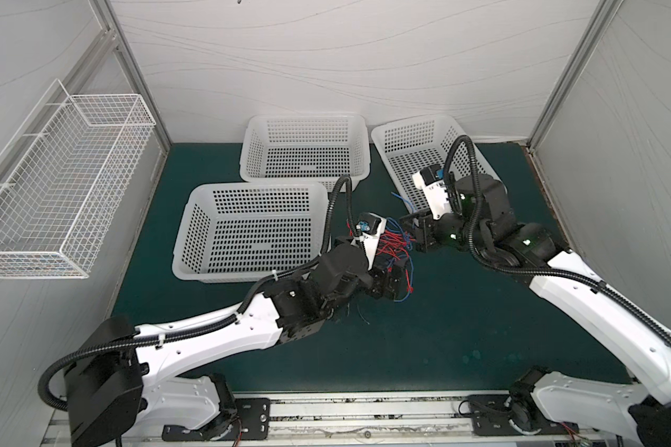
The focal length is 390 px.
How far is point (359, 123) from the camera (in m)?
1.177
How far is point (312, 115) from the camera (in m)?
1.196
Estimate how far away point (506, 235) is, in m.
0.578
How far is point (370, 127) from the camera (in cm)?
114.7
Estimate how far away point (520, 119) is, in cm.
120.3
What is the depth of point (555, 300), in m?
0.508
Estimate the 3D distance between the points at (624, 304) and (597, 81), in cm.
74.9
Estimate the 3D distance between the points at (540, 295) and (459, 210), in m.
0.158
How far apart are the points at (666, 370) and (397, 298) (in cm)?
36.2
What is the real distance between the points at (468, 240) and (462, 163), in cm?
60.1
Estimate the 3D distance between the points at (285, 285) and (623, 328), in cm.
43.1
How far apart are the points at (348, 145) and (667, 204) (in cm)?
79.3
